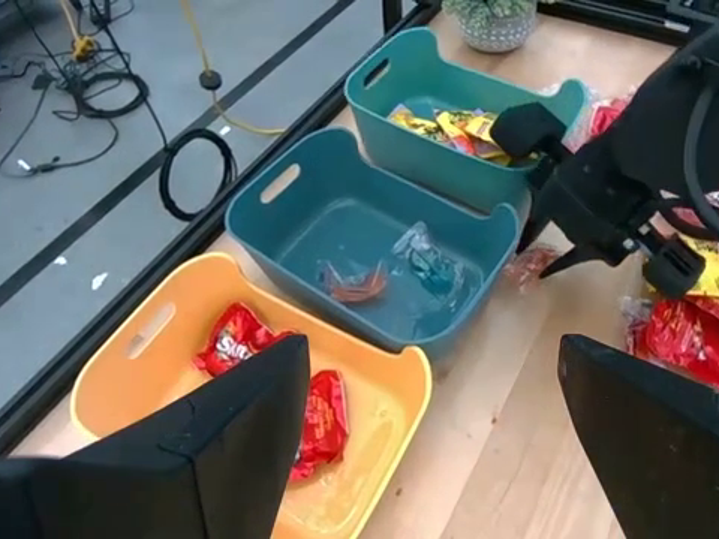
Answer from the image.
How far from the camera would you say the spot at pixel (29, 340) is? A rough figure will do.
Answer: Roughly 147 centimetres from the viewpoint.
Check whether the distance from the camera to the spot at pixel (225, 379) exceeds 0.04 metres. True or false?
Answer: true
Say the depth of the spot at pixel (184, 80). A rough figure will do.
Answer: That's 214 centimetres.
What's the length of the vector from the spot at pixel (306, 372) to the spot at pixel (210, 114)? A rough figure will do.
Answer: Just about 206 centimetres.
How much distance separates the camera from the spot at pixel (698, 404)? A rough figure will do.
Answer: About 7 centimetres from the camera.
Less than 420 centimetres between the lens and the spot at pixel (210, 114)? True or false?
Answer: true
